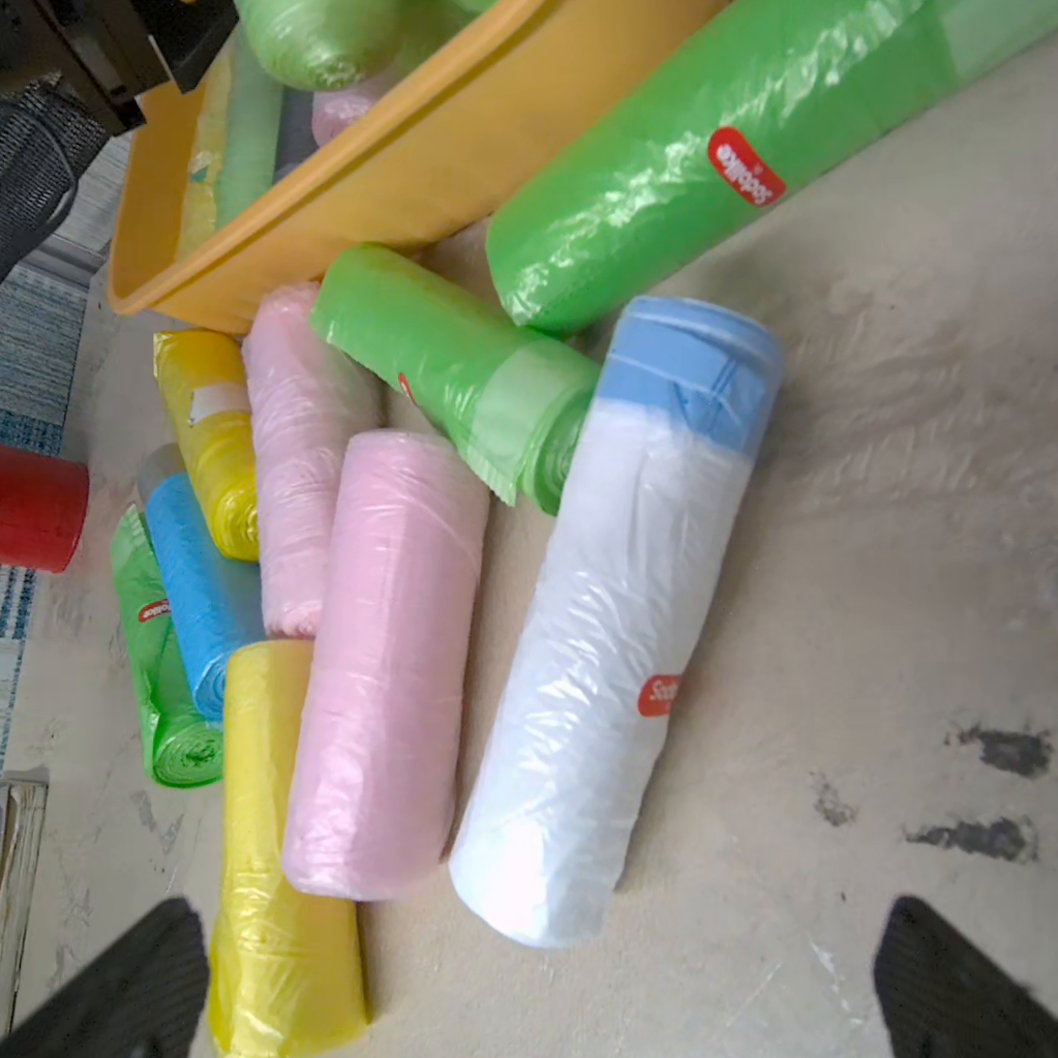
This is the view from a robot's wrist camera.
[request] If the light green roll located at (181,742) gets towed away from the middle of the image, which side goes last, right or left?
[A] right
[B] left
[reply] [A] right
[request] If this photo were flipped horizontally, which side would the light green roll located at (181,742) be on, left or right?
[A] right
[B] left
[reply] [A] right
